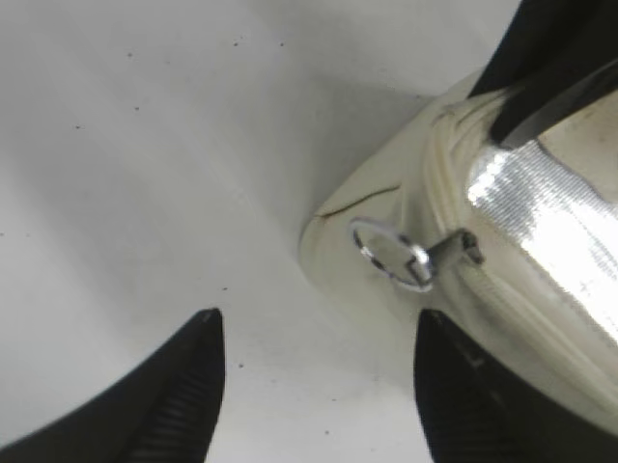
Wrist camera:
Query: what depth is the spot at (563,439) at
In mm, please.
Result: 66
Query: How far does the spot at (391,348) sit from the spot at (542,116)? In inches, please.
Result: 6.5
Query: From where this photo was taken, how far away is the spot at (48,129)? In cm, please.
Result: 23.9
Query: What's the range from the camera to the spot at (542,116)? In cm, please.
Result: 14.8
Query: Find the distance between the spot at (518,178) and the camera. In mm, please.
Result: 162
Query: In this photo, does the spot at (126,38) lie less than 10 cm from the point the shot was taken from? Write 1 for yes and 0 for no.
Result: 0
